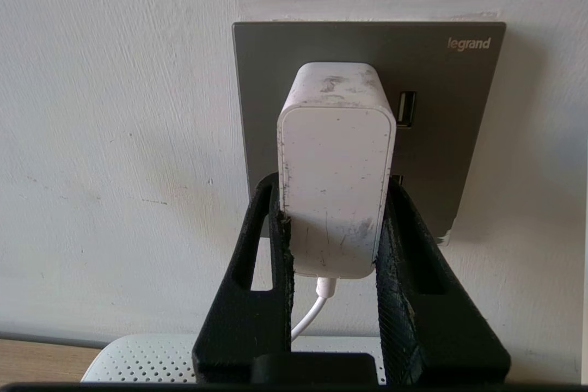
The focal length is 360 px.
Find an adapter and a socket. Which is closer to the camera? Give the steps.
Adapter: pixel (335, 164), depth ≈ 9.9 cm
Socket: pixel (454, 109), depth ≈ 13.0 cm
Depths: 9.9 < 13.0
Closer to the camera: adapter
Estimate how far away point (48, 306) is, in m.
0.240
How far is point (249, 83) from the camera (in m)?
0.135
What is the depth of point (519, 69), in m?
0.127
